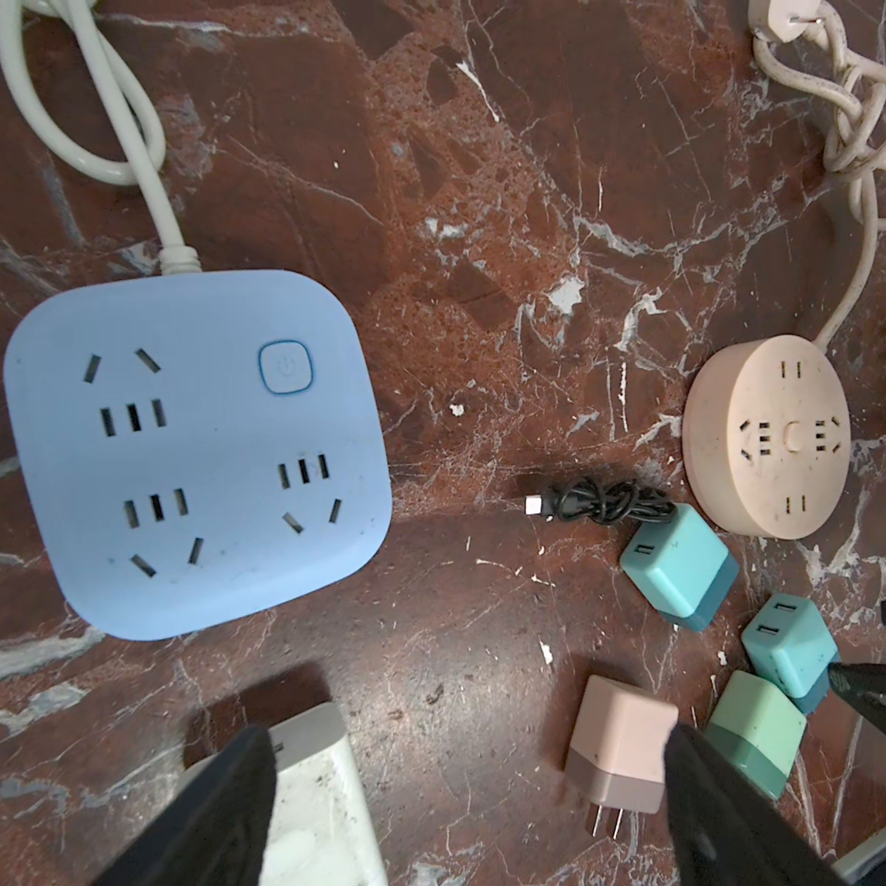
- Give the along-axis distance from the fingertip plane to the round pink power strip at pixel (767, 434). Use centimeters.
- 17.9 centimeters or so.
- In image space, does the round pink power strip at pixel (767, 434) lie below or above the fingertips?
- The round pink power strip at pixel (767, 434) appears above the fingertips in the 2D image.
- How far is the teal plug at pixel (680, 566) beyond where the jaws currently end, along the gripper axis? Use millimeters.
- I'd say 132 millimeters.
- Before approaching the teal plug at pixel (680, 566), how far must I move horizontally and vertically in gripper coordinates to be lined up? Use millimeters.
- To center the teal plug at pixel (680, 566) on the tool axis, the gripper moves 99 millimeters to the right and 62 millimeters down.
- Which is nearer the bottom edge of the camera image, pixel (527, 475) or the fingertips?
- The fingertips are nearer the bottom of the camera image than pixel (527, 475).
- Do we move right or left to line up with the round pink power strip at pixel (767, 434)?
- Hmm, right.
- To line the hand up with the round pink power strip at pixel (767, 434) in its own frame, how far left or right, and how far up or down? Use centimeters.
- Move 15.3 centimeters to the right and 2.0 centimeters down.
